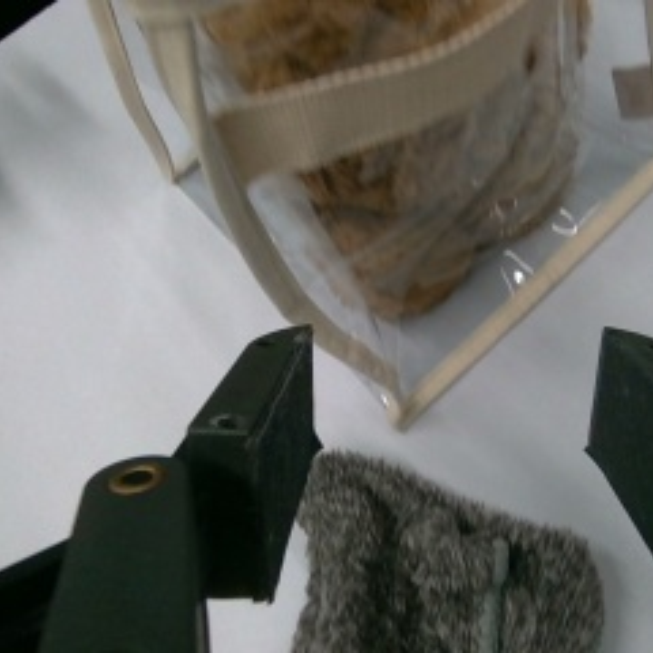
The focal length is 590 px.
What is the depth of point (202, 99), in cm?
14.6
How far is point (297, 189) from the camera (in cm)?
20.0
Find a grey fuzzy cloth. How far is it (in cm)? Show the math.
Location: (439, 578)
Edges: (308, 552), (589, 552)
Size in pixels = 589 − 308 = 281 px
True size ≈ 10.1 cm
Distance from the camera = focal length × true size / size in pixels = 590 × 10.1 / 281 = 21.2 cm
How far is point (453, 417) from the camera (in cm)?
26.5
